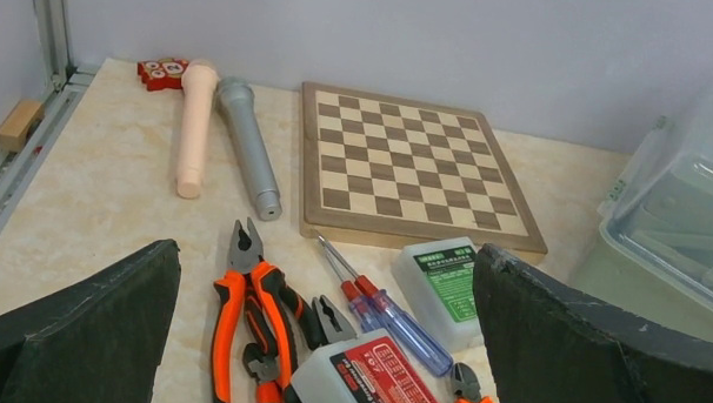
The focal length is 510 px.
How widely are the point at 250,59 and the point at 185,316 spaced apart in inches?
16.30

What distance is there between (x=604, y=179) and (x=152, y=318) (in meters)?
0.809

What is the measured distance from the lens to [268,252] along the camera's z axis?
523 millimetres

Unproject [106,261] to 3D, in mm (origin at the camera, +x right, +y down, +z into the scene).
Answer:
(-234, 56, 459)

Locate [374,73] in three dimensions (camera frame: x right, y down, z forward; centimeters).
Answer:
(2.5, -18.9, 75.0)

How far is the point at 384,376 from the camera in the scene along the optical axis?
37.9 centimetres

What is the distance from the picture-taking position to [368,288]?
0.501 metres

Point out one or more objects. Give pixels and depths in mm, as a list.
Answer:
- red-labelled box (392, 402): 364 mm
- pliers (225, 337): 417 mm

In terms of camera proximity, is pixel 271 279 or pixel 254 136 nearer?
pixel 271 279

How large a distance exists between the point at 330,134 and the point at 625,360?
1.947ft

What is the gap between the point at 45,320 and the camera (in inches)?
3.31

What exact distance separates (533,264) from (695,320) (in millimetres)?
163

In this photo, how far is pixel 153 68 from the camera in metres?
0.673

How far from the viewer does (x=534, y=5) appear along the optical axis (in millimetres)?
696

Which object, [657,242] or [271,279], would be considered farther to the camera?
[657,242]

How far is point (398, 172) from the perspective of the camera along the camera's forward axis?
2.084 ft

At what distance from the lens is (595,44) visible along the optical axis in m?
0.745

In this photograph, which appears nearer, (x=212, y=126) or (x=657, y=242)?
(x=657, y=242)
